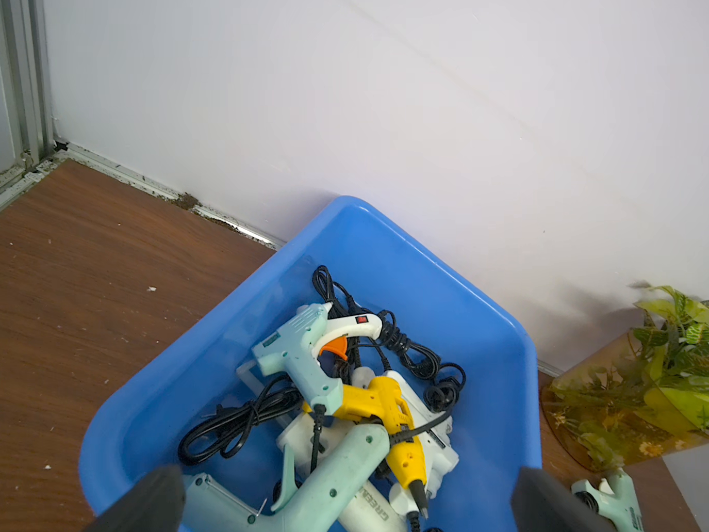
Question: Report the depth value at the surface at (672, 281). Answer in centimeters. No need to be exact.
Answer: around 54 cm

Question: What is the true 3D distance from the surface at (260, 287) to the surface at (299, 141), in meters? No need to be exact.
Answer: around 0.23 m

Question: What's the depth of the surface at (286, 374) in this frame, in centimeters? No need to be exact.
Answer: around 35 cm

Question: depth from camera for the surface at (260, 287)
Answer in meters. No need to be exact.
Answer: around 0.29 m

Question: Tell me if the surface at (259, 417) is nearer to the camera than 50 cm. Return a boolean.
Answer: true

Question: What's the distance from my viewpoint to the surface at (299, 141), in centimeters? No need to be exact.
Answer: around 45 cm

